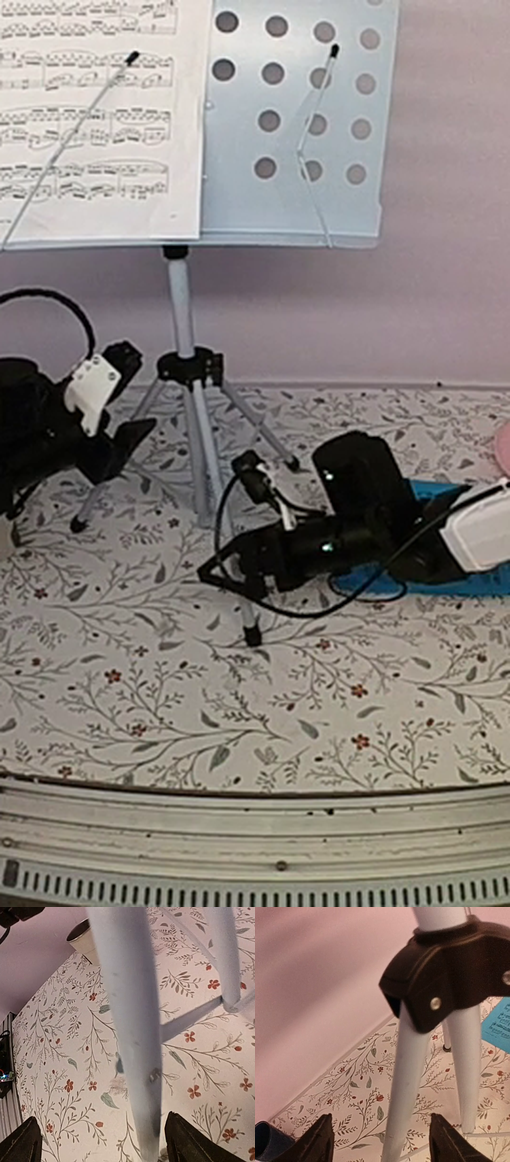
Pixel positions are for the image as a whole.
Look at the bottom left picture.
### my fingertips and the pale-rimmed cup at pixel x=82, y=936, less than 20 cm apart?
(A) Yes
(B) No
(B)

